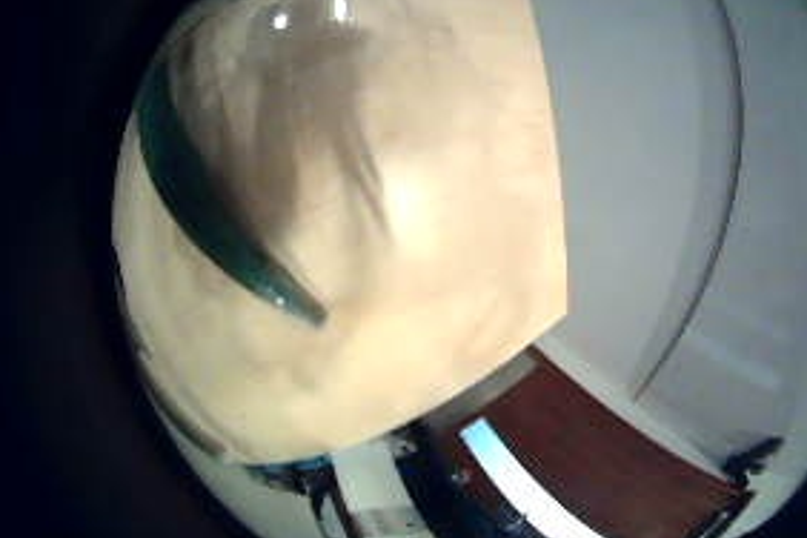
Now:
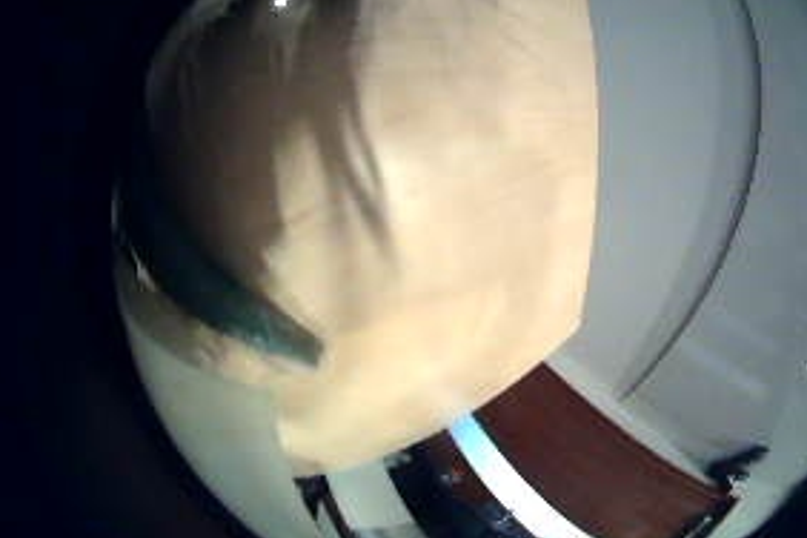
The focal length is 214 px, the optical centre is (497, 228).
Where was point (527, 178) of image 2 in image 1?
[493, 177]
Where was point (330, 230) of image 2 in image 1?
[338, 217]
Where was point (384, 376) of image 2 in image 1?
[384, 342]
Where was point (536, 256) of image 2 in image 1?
[509, 241]
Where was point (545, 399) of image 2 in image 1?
[555, 399]
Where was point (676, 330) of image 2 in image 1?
[681, 325]
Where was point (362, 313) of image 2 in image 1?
[366, 281]
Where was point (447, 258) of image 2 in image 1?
[431, 240]
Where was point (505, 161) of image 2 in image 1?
[471, 164]
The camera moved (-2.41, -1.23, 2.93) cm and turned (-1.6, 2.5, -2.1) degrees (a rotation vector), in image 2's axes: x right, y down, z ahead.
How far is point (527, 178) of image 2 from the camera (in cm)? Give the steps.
In image 1: (493, 177)
Lens distortion: small
Without the rotation = (493, 177) rotated by (1.6, -2.5, 2.1) degrees = (486, 170)
Parallax in x = 486 − 527 = -41 px
Pixels from centre = 486 − 497 = -11 px
Depth = (focal length × move right − pixels from centre × move ahead) ÷ parallax = (214 × (-2.41) − (-11) × 2.93) ÷ (-41) = (-515.74 − (-32.23)) ÷ (-41) = -483.51 ÷ (-41) = 11.8 cm
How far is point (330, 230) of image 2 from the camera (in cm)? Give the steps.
In image 1: (338, 217)
Lens distortion: too large to triangulate
Depth ≈ 6.6 cm
